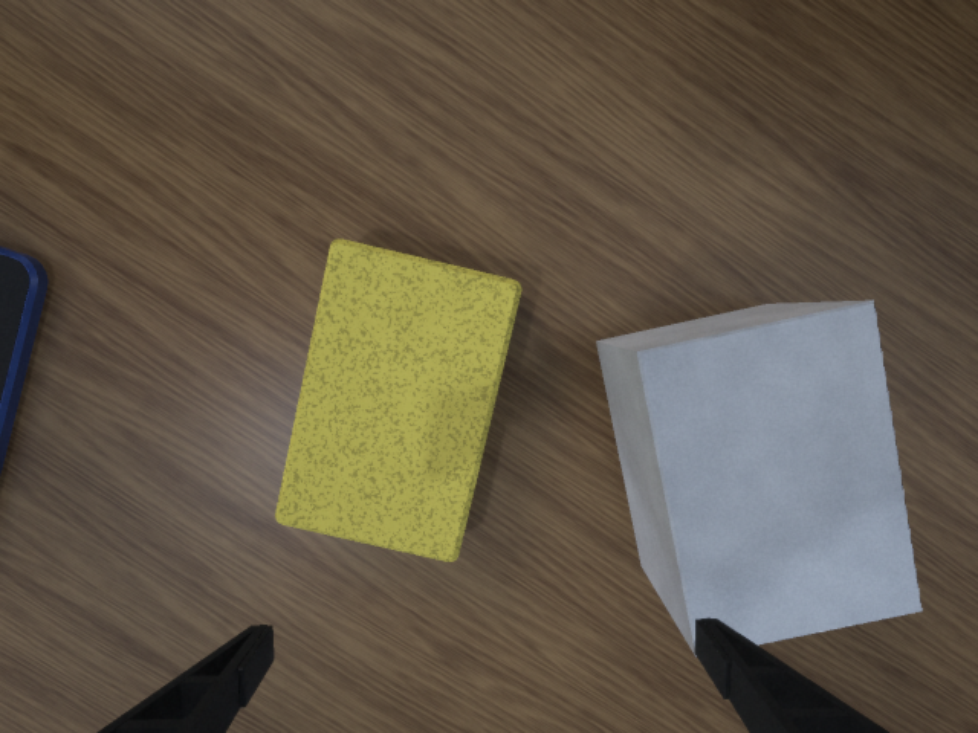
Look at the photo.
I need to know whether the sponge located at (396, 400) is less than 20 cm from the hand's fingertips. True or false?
true
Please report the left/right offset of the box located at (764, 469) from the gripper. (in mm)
82 mm right
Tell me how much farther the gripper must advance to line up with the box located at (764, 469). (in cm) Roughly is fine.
4 cm
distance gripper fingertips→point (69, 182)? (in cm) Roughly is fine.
23 cm
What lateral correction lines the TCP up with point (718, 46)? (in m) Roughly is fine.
0.09 m right
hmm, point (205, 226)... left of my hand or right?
left
